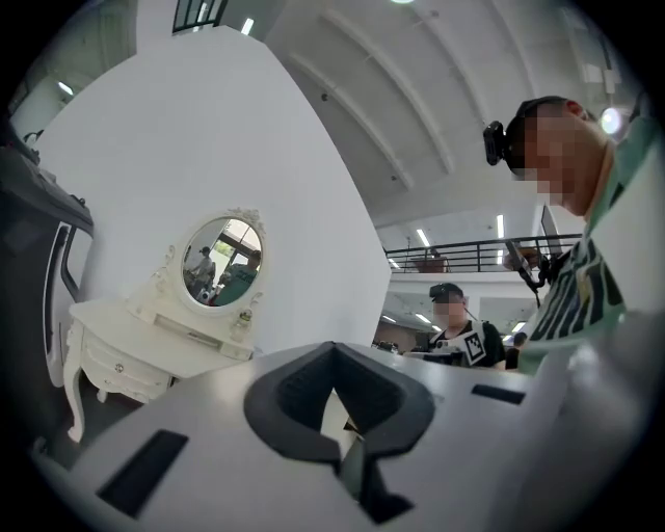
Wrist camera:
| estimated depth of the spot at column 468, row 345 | 0.23 meters |
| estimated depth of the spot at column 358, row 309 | 1.56 meters |
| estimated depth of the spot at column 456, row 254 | 3.57 meters |
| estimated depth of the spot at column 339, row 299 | 1.39 meters |
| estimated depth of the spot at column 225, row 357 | 0.69 meters |
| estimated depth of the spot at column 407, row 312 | 5.25 meters |
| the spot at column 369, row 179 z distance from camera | 5.21 meters |
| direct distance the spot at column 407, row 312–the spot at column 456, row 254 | 2.70 meters |
